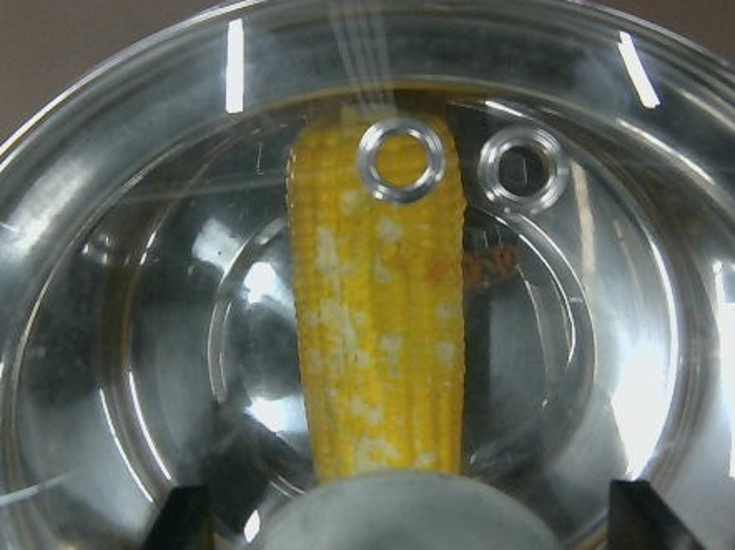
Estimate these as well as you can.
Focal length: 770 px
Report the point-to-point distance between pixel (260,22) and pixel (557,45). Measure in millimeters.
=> 62 millimeters
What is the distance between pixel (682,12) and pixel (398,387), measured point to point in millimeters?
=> 173 millimeters
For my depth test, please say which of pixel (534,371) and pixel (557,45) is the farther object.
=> pixel (534,371)
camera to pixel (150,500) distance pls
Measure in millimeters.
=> 271 millimeters
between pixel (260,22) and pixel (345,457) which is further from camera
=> pixel (345,457)
